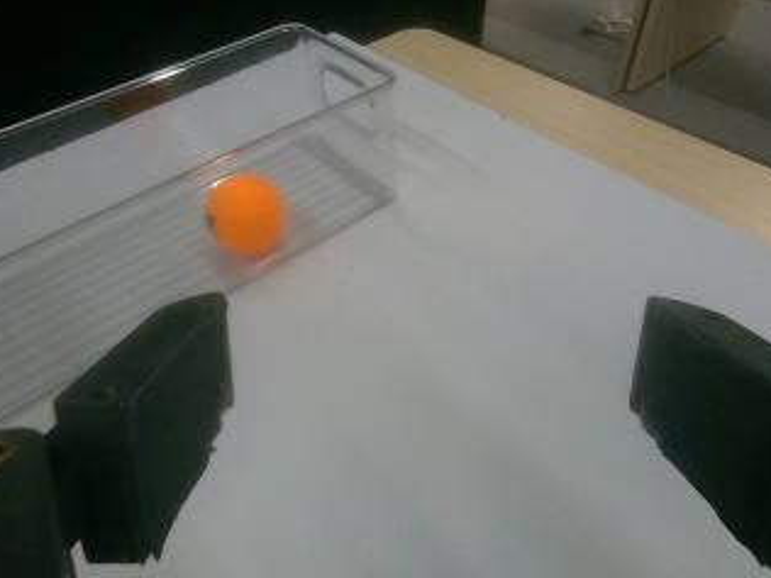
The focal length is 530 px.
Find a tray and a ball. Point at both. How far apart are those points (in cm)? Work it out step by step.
Tray: at (113, 152), depth ≈ 28.6 cm
Ball: at (245, 213), depth ≈ 26.1 cm
Difference in the image plane ≈ 8.7 cm
Depth difference = 28.6 − 26.1 = 2.5 cm
Distance = √(difference in the image plane² + depth difference²) = √(8.7² + 2.5²) = 9.1 cm
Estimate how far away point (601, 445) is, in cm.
20.6
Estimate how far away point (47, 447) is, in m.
0.063
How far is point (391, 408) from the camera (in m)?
0.223
